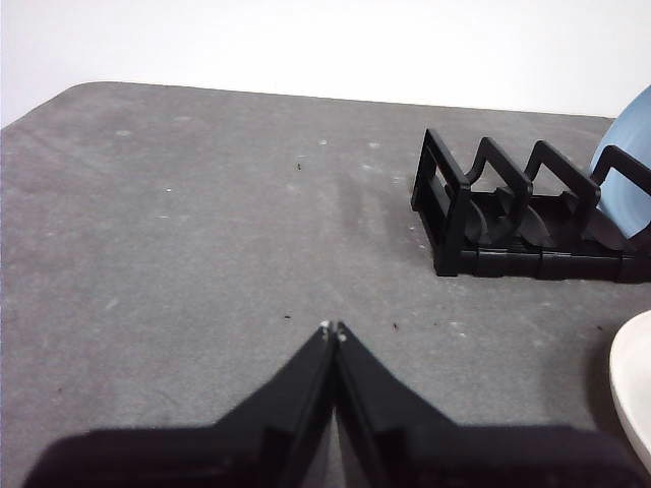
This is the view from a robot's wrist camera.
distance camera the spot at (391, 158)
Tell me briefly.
The camera is 56 cm from the spot at (391, 158).

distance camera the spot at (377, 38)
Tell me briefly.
The camera is 71 cm from the spot at (377, 38).

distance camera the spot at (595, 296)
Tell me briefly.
The camera is 36 cm from the spot at (595, 296).

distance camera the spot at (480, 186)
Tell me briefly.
The camera is 51 cm from the spot at (480, 186).

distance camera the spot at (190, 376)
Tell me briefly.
The camera is 26 cm from the spot at (190, 376).

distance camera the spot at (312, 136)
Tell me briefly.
The camera is 60 cm from the spot at (312, 136).

